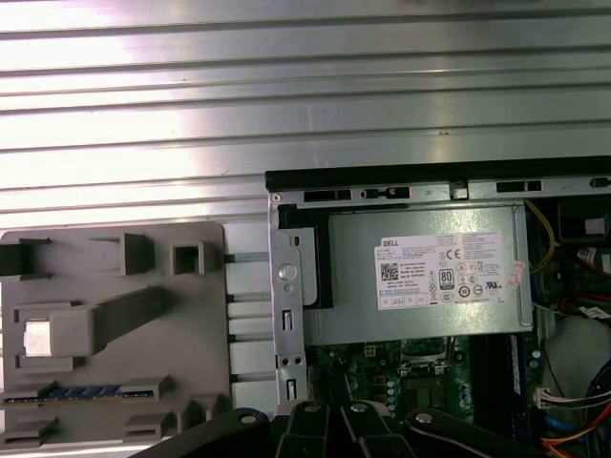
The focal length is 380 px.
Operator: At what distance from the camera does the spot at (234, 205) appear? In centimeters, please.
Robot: approx. 38.3 cm
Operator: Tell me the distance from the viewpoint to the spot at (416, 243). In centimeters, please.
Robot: approx. 22.5 cm
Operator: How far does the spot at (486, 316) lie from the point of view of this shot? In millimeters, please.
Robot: approx. 225 mm
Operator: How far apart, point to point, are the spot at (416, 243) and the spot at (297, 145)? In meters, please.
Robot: approx. 0.202 m
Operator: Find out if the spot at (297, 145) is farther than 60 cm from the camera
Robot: no
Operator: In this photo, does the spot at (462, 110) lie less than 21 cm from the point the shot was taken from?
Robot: no
